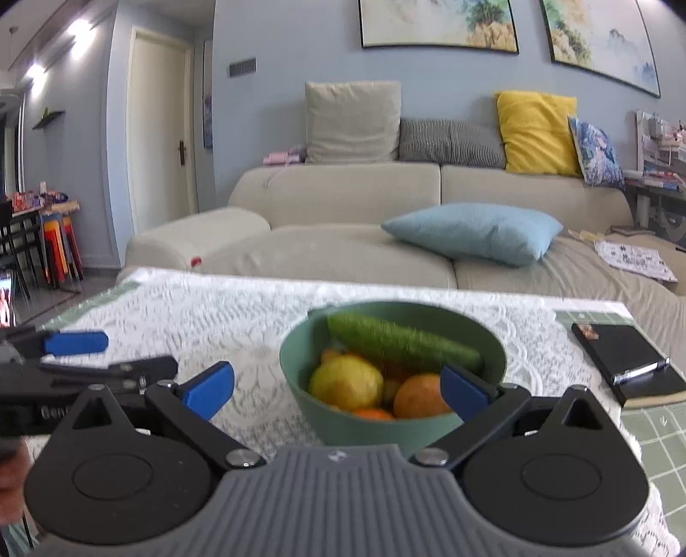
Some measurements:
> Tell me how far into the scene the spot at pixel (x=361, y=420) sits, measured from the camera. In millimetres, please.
188 millimetres
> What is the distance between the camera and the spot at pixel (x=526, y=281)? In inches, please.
25.5 inches
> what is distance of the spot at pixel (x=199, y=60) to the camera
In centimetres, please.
238.7 centimetres
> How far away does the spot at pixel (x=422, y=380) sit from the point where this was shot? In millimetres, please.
257 millimetres
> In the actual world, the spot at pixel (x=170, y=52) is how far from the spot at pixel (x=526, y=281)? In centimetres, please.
334.7 centimetres
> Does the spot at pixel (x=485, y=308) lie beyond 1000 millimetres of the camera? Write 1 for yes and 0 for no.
0
